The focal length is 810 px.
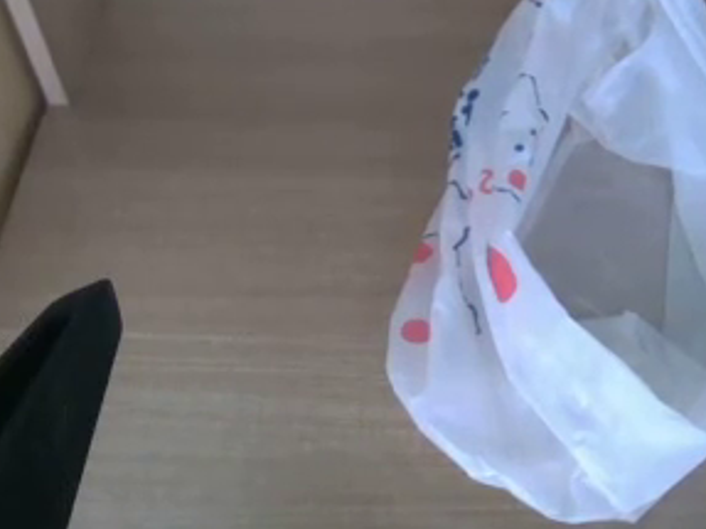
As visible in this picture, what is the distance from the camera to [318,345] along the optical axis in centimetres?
47.6

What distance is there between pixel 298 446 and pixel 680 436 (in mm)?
191

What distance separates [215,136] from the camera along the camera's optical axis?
1.919 ft

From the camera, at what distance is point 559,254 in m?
0.52

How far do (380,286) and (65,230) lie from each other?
0.20 m

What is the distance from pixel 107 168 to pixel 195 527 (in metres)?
0.27

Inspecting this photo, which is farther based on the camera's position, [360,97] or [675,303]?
[360,97]

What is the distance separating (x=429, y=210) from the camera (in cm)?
54.6

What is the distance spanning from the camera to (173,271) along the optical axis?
1.669ft

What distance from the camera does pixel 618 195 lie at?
1.792ft

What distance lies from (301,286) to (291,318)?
0.03 metres

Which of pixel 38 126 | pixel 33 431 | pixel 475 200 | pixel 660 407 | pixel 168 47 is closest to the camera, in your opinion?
pixel 33 431

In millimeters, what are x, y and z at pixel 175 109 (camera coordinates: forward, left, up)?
(601, 128, 109)

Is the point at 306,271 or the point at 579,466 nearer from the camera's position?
the point at 579,466

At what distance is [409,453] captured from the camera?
0.43 m

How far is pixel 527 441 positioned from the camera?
391mm

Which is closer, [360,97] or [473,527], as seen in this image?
[473,527]

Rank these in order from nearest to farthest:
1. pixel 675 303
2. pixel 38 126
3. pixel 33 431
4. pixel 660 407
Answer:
pixel 33 431 < pixel 660 407 < pixel 675 303 < pixel 38 126

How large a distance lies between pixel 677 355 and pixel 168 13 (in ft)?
1.52

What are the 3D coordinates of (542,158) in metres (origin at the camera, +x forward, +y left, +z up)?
(0.431, -0.096, 0.053)

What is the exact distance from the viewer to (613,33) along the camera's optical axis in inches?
21.81

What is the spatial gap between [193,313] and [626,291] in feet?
0.85

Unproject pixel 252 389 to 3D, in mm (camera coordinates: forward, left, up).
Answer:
(456, 57, -71)
